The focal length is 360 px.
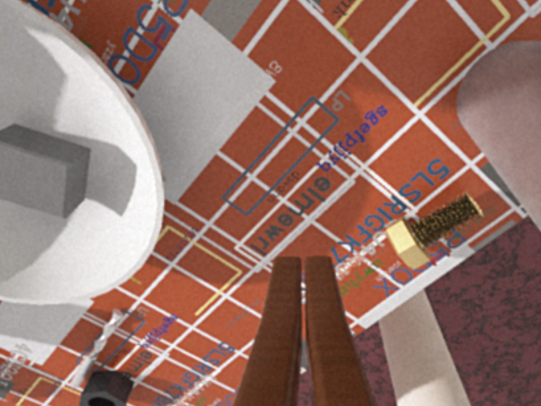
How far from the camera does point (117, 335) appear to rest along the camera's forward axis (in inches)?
10.66

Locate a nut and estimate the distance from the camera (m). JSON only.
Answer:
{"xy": [106, 388], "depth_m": 0.280}

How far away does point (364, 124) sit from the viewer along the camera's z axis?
17.2 centimetres

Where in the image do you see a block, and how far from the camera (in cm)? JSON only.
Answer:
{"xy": [37, 169], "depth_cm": 17.3}

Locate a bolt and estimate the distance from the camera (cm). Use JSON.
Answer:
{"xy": [429, 230], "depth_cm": 18.1}

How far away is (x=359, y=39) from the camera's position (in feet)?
0.498

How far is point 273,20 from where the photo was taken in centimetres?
15.1

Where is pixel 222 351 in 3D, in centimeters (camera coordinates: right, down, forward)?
(-3.3, 10.7, 27.2)

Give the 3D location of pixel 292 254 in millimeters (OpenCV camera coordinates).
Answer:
(15, 31, 219)

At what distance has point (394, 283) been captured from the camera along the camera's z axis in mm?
226

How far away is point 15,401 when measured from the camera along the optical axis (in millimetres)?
324

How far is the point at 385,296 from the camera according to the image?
0.232 meters

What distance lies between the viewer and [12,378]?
307 millimetres
